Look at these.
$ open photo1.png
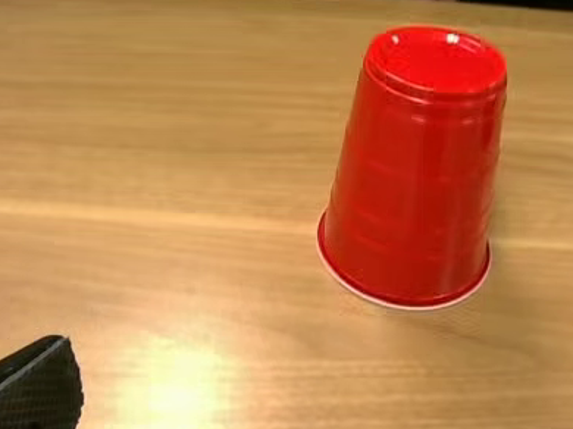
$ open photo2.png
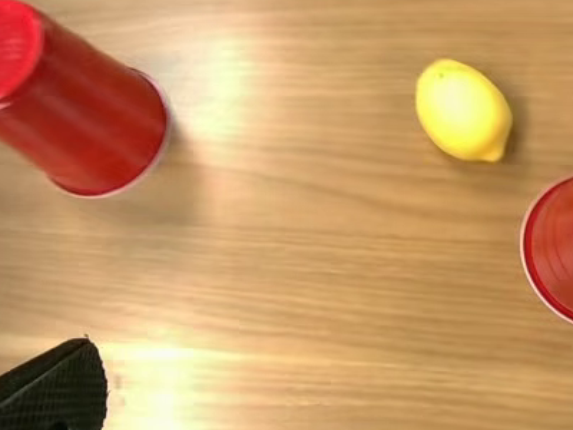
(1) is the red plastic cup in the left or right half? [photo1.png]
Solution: right
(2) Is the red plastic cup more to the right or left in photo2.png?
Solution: left
